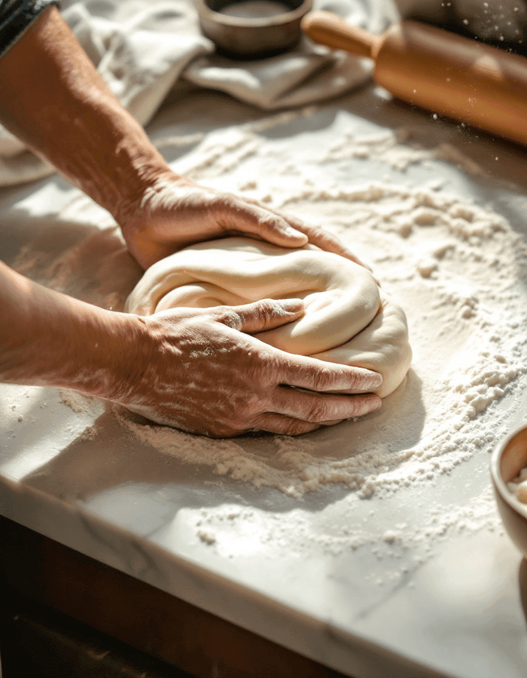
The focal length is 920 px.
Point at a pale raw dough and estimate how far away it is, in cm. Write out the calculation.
Position in the image: (284, 276)
Edge pixels: (157, 262), (406, 335)
Size in pixels = √((406 − 157)² + (335 − 262)²) = 259 px
Real size ≈ 18.1 cm
Distance = focal length × real size ÷ size in pixels = 920 × 18.1 ÷ 259 = 64.3 cm
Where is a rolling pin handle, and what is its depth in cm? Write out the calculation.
Position in the image: (339, 34)
Edge pixels: (302, 19), (376, 49)
Size in pixels = √((376 − 302)² + (49 − 19)²) = 80 px
Real size ≈ 8.1 cm
Distance = focal length × real size ÷ size in pixels = 920 × 8.1 ÷ 80 = 93.2 cm
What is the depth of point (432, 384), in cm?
65.2
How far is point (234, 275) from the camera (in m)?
0.643
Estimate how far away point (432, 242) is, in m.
0.763
